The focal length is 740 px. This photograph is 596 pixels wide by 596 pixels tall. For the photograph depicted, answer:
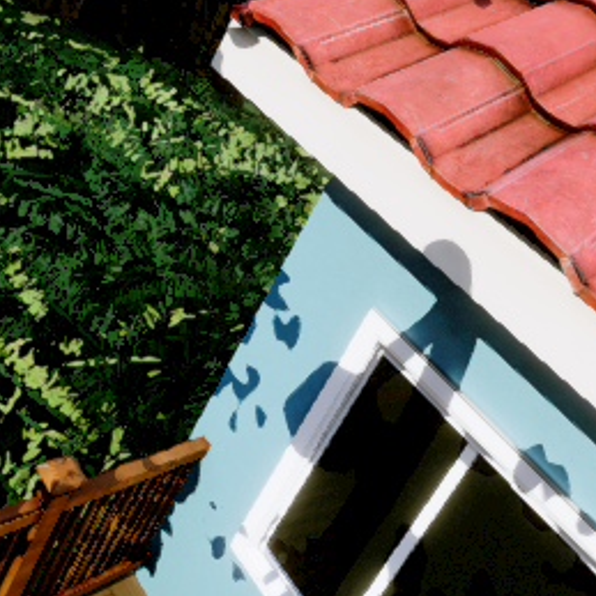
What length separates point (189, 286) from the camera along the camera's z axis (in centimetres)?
826

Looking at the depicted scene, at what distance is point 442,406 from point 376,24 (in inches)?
57.4

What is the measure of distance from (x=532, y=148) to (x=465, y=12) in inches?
29.9

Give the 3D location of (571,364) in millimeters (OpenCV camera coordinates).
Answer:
(709, 160, 1926)

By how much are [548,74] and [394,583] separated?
2093 mm

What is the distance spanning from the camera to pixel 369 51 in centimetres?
242

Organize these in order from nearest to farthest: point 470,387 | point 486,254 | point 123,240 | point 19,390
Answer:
1. point 486,254
2. point 470,387
3. point 19,390
4. point 123,240

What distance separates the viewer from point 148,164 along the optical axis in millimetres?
9328

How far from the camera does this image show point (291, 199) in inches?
412

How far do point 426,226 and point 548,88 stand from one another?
0.66 meters

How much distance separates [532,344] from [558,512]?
36.5 inches

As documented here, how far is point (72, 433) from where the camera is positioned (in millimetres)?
5786

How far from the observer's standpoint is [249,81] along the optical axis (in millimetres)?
2566

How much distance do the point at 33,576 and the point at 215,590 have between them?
32.2 inches

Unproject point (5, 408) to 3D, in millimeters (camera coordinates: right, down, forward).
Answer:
(-1985, 676, 5640)

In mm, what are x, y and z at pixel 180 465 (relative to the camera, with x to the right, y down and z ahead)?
(-533, 737, 3843)

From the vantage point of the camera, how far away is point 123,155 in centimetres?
905

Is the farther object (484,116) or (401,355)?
(401,355)

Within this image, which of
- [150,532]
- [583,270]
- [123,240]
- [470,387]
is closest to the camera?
[583,270]

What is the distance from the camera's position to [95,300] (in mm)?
7535

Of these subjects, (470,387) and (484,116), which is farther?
(470,387)

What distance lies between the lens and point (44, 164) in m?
8.92

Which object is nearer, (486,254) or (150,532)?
(486,254)
